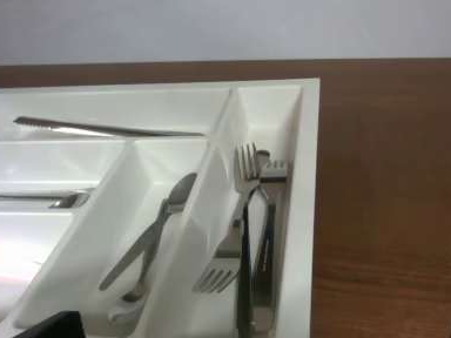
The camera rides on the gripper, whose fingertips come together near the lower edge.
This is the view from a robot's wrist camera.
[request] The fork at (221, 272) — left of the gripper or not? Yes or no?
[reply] Yes.
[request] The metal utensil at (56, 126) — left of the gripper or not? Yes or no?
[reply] Yes.
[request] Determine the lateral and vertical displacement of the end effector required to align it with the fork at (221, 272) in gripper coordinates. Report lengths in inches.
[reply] To center the fork at (221, 272) on the tool axis, the gripper moves 1.2 in to the left and 3.9 in down.
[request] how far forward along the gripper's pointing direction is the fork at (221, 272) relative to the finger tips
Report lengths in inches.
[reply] 6.2 in.
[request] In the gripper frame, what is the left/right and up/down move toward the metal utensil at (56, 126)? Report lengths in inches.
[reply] You'd move 9.0 in to the left and 1.5 in down.
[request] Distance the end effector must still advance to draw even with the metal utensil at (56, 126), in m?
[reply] Roughly 0.335 m ahead of the tips.
